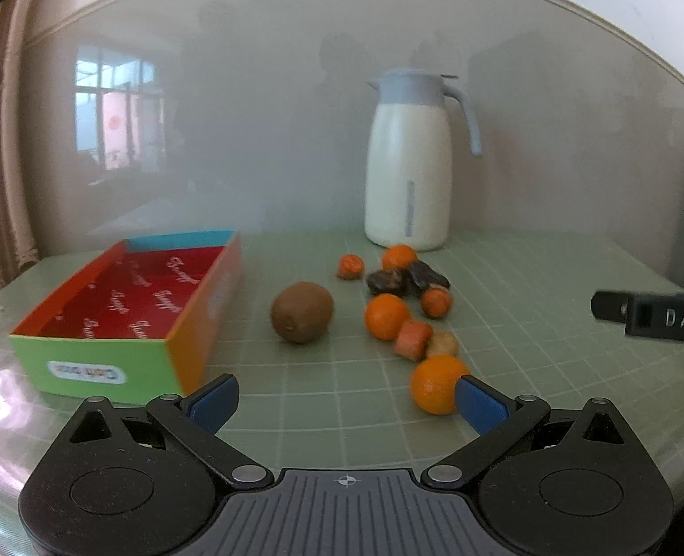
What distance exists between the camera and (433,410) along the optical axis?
191mm

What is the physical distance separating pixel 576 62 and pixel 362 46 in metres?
0.458

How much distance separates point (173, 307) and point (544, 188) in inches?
26.41

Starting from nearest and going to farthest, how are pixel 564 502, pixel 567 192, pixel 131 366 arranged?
pixel 564 502, pixel 131 366, pixel 567 192

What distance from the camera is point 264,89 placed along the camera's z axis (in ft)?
1.588

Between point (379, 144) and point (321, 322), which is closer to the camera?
point (321, 322)

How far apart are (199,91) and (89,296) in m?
0.389

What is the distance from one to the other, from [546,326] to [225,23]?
2.141 ft

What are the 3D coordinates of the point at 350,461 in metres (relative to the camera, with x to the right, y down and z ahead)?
(0.004, 0.102, 0.166)

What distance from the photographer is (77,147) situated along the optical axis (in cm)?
47.7

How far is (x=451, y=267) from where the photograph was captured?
0.421m

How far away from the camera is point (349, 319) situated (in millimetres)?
310

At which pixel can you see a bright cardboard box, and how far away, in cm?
(124,314), 30.5 cm

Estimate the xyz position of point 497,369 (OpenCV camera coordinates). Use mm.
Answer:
(123, 71, 236)

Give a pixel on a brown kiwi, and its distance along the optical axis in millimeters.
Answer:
(302, 318), 255 millimeters

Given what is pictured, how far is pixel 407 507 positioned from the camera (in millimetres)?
49

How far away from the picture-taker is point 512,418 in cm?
7.7

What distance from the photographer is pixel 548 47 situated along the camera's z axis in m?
0.450

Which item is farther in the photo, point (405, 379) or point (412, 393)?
point (405, 379)
